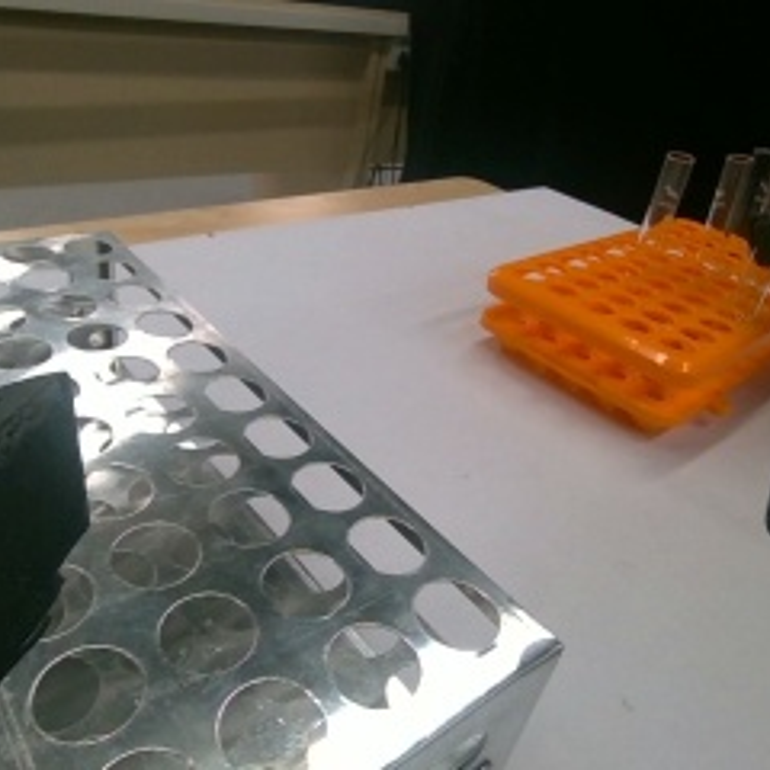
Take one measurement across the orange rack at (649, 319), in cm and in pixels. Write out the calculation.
True span: about 16.3 cm
Opposite edges: (503, 266), (769, 361)
Apparent span = sqrt((769 - 503)^2 + (361 - 266)^2) = 282 px
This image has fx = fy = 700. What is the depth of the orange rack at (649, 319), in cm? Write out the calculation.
Distance = focal length * true span / apparent span = 700 * 16.3 / 282 = 40.5 cm
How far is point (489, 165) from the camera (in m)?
1.571
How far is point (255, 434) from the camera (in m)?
0.193
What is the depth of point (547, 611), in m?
0.250
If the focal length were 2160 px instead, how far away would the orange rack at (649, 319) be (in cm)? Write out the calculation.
Distance = focal length * true span / apparent span = 2160 * 16.3 / 282 = 124.9 cm
